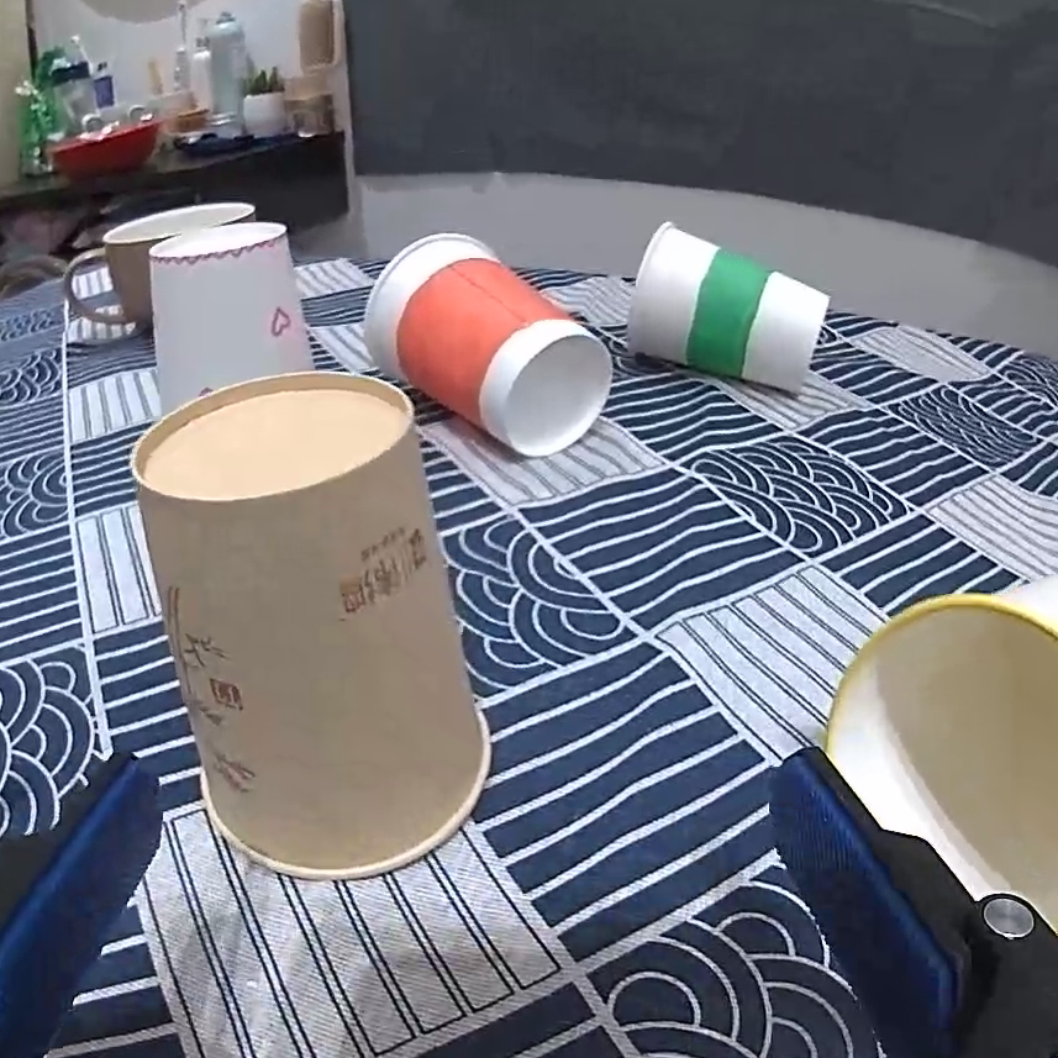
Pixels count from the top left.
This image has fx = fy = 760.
If the tan mug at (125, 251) gets towed away from the middle of the image, which side goes first, left or right?
(a) right
(b) left
(b)
Would 'it's to the left of the orange-banded cup' be a correct hint for locating the tan mug in this photo?
(a) no
(b) yes
(b)
